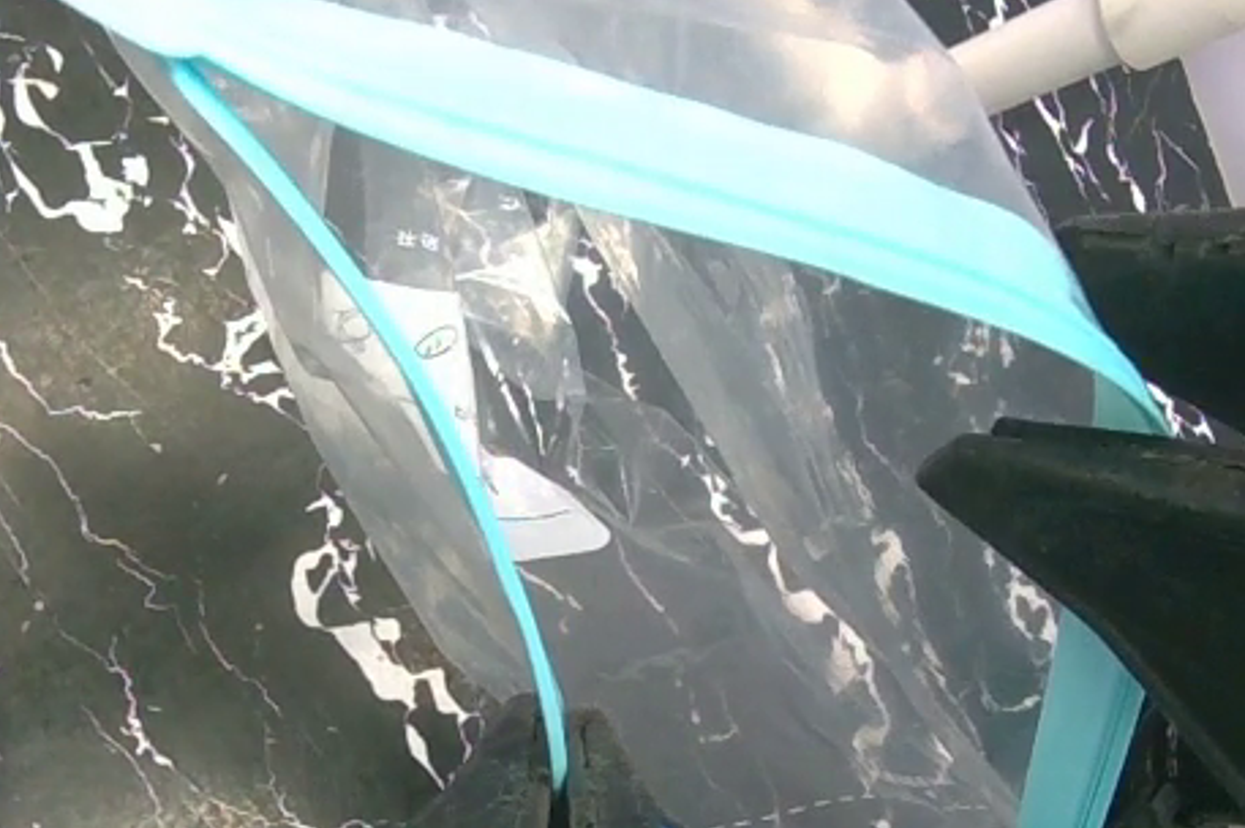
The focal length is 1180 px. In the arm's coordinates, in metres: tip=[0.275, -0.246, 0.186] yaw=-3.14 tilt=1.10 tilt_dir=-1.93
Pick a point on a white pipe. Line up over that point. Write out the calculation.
White pipe: pixel (1082, 42)
Spot straight below the gripper: (167, 720)
Error right in the image ≈ 0.226 m
Error up in the image ≈ 0.200 m
Image right, in the arm's axes = (cos(yaw), sin(yaw)) = (cos(-3.14), sin(-3.14)) = (-1.000, -0.002)
Image up, in the arm's axes = (-sin(yaw), cos(yaw)) = (0.002, -1.000)
Move = error right × image right + error up × image up = 0.226 × (-1.000, -0.002) + 0.200 × (0.002, -1.000) = (-0.226, -0.200) m
Target = tip + move = (0.275, -0.246) + (-0.226, -0.200) = (0.049, -0.446) m
Distance to move = √((-0.226)² + (-0.200)²) = 0.302 m
Lined up before the move (within 0.02 m)? 0.302 ≥ 0.02, so no
